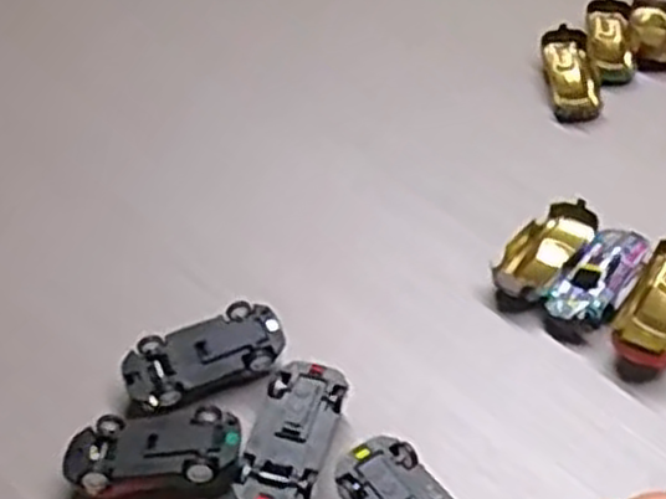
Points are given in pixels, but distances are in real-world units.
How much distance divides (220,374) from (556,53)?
28.3cm

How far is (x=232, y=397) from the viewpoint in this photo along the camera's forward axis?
1.313 feet

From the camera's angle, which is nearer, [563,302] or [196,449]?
[196,449]

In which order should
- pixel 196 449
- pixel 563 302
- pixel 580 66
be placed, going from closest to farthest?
pixel 196 449 → pixel 563 302 → pixel 580 66

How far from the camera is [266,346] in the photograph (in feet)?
1.34

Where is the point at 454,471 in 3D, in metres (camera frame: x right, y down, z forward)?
(0.046, 0.084, 0.360)

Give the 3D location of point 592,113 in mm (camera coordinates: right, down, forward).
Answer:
(145, -76, 519)

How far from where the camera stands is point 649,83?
53.4 centimetres

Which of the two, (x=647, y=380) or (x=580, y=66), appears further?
(x=580, y=66)

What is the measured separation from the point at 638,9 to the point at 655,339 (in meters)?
0.28

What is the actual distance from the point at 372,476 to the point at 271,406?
52 millimetres

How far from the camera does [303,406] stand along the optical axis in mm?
381

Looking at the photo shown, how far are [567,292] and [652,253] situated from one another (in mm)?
45

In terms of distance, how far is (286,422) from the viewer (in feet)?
1.23

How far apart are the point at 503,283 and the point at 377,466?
0.372 feet

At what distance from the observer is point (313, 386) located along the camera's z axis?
387mm

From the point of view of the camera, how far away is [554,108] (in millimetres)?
523

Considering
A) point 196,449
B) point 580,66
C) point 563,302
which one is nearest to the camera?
point 196,449

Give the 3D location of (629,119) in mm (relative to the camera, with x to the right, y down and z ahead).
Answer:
(165, -73, 517)

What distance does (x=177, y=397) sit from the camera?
1.314 feet

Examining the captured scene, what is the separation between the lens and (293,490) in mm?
360
